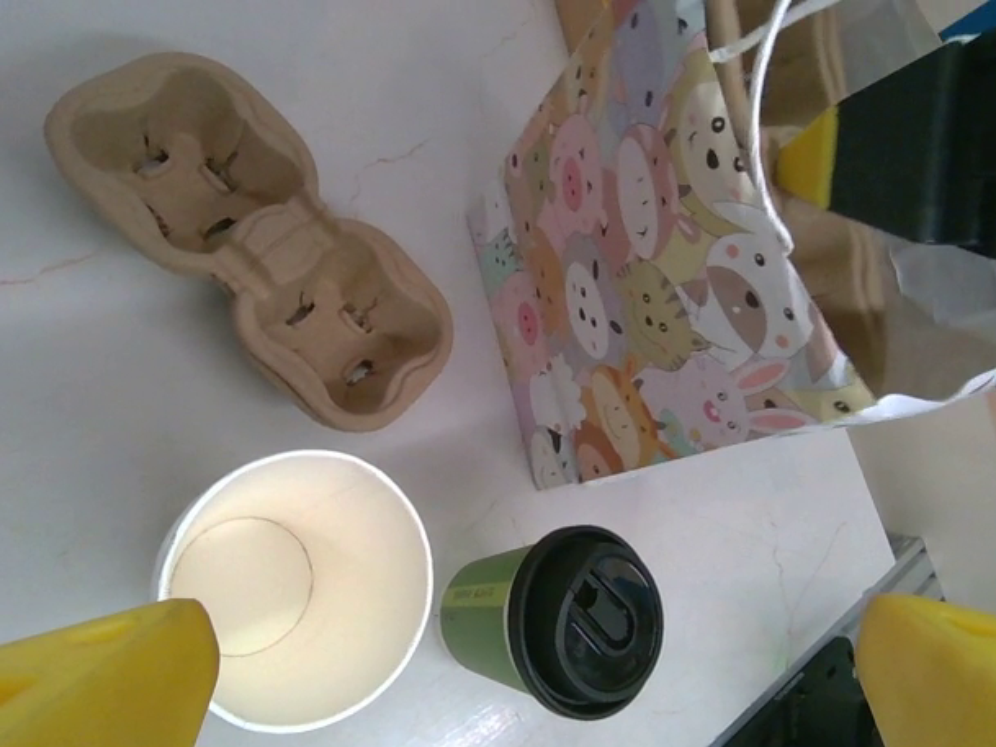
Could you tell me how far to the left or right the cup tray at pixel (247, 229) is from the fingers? left: 141 millimetres
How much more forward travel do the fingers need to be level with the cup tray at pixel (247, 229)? 251 millimetres
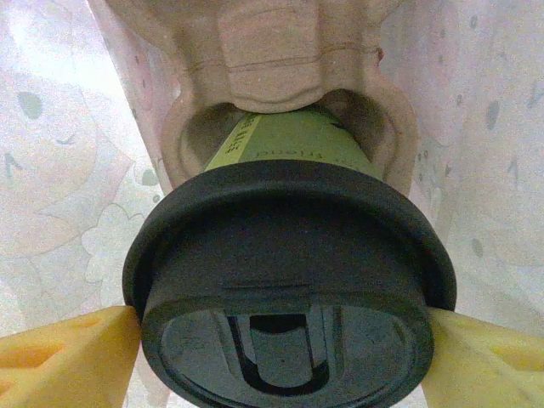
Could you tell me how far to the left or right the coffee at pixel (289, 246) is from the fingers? right: 3 millimetres
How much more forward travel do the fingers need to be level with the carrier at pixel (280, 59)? 59 millimetres
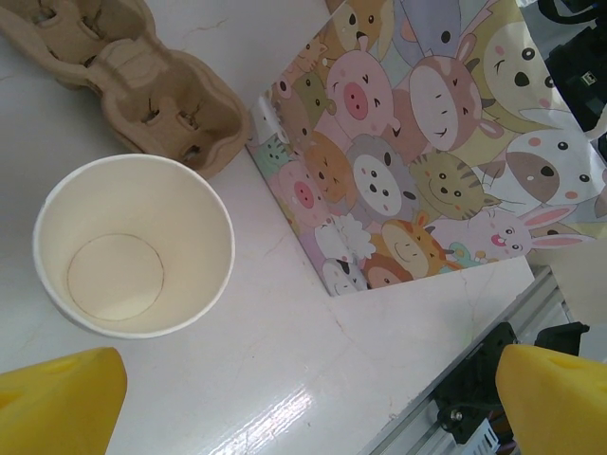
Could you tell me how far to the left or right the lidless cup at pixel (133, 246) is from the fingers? left: 125 millimetres
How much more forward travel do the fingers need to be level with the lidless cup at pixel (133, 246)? 164 millimetres
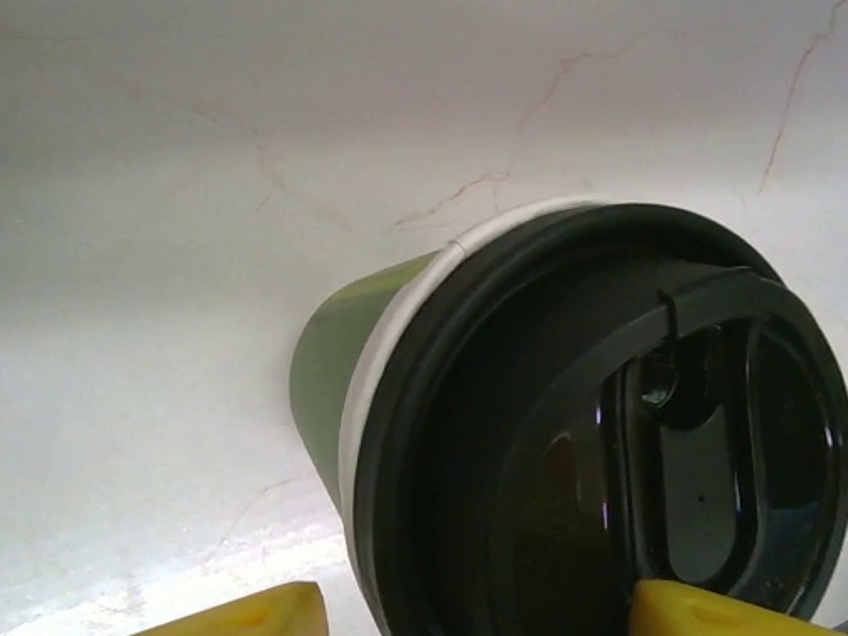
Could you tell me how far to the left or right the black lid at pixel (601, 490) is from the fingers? right: 16 millimetres
